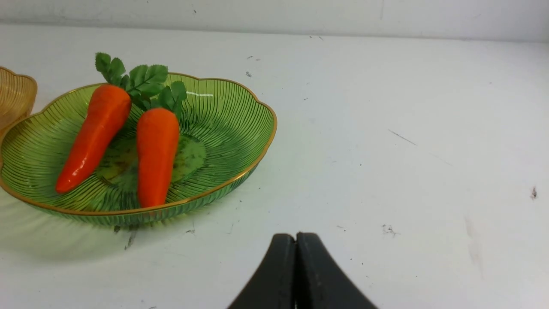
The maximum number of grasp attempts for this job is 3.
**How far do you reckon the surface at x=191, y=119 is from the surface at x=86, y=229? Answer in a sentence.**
I'd say 0.156 meters.

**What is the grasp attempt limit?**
3 attempts

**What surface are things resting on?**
They are on a white, slightly marked tabletop.

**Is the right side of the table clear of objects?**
Yes, there are no objects on the right side of the table.

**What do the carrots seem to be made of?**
They look like they are made of plastic or foam.

